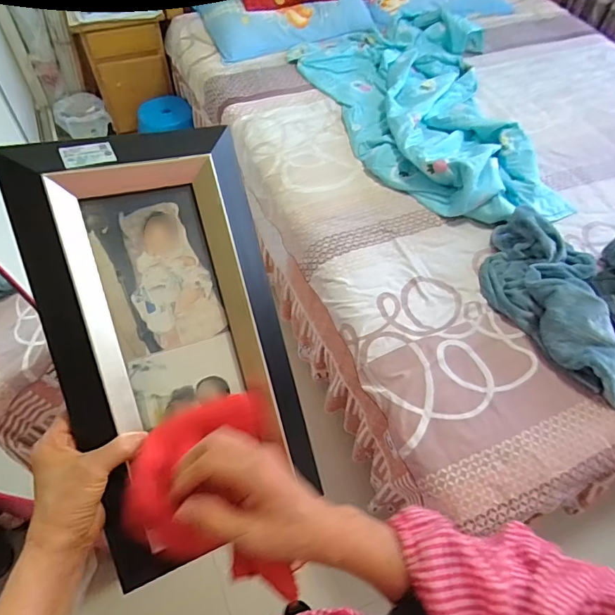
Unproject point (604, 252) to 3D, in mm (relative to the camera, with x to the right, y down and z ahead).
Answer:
(831, -154, 1259)

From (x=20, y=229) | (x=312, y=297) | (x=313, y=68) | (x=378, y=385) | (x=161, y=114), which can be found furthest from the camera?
(x=161, y=114)

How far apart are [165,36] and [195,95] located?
382mm

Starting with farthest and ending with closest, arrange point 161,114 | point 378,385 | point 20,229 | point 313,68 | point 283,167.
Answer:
point 161,114 > point 313,68 > point 283,167 > point 378,385 > point 20,229

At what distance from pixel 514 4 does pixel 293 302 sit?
1.86m

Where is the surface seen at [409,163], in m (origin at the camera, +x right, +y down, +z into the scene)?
(0.309, -0.435, 1.362)

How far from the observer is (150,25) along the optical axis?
1.96 m

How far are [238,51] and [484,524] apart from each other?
1.85 metres

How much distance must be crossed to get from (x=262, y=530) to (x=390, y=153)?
1257mm

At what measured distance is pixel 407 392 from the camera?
1013 mm

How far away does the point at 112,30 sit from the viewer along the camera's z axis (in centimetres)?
190.8

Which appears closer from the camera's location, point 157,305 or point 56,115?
point 157,305

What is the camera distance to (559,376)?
103.8 centimetres

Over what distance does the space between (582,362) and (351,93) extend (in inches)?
47.24

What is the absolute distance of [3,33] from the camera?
2.01 metres

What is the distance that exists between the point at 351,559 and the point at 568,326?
35.41 inches

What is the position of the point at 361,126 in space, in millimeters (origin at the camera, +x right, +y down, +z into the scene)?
(183, -616, 1532)

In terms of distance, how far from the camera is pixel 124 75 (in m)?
2.02

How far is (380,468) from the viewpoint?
1.17 meters

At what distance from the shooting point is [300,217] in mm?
1307

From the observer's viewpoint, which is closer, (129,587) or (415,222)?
(129,587)

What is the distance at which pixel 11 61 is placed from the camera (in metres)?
2.06

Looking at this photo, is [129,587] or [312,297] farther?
[312,297]
